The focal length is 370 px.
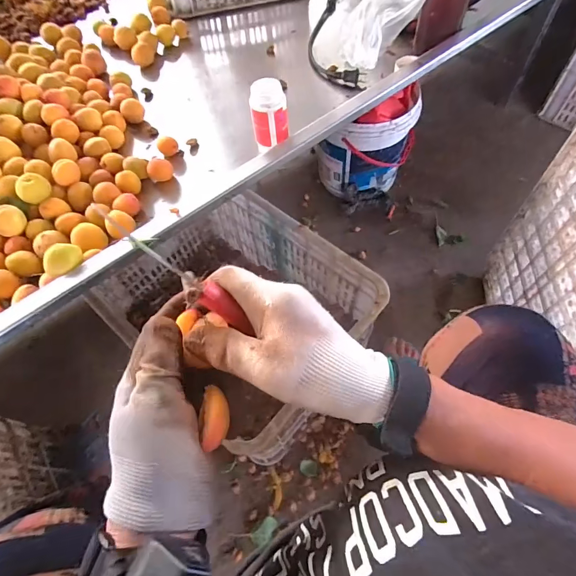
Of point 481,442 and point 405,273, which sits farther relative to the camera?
point 405,273

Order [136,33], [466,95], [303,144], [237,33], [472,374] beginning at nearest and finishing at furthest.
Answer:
1. [472,374]
2. [303,144]
3. [136,33]
4. [237,33]
5. [466,95]

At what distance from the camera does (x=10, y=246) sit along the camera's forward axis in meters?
0.502

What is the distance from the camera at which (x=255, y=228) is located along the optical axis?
80.2 centimetres

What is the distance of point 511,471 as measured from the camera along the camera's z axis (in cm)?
22.1

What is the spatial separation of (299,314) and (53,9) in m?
1.027

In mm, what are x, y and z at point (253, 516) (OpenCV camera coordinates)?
(-64, 425, 696)

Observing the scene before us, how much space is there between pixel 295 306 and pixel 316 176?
0.911 m

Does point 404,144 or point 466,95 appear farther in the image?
point 466,95

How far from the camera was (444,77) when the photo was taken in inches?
46.72

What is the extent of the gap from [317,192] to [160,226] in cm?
65.9

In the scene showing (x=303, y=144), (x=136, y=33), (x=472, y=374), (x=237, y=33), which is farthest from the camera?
(x=237, y=33)

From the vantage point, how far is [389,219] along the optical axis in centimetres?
97.9

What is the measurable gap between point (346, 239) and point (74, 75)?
680 millimetres

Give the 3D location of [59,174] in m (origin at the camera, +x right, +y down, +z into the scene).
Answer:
(-0.323, -0.161, 0.529)

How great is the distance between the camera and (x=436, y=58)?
0.615 metres

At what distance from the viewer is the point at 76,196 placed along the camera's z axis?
54.1cm

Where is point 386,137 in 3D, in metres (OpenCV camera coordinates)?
(0.220, -0.337, 0.835)

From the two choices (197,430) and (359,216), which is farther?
(359,216)

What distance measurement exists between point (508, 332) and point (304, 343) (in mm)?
237

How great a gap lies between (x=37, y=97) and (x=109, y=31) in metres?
0.249

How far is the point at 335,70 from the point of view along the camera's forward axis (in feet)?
2.252

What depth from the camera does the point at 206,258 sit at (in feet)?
3.201
